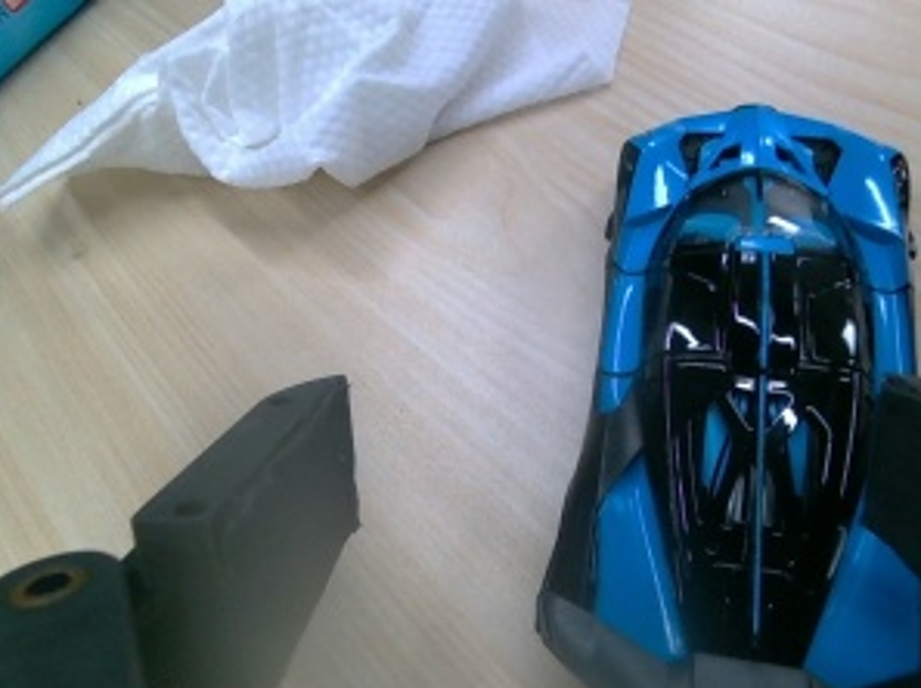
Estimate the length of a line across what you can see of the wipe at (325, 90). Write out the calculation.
Actual size ≈ 15.2 cm
Edge pixels: (88, 105), (611, 73)
Size in the image = sqrt((611 - 88)^2 + (105 - 73)^2) = 524 px
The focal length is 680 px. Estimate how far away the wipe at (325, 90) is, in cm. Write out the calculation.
Depth = focal length * actual size / size in the image = 680 * 15.2 / 524 = 19.7 cm
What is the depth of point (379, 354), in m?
0.173
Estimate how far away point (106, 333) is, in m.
0.188
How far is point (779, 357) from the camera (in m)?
0.123
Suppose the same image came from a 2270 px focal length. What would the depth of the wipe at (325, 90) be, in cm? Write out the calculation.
Depth = focal length * actual size / size in the image = 2270 * 15.2 / 524 = 65.8 cm
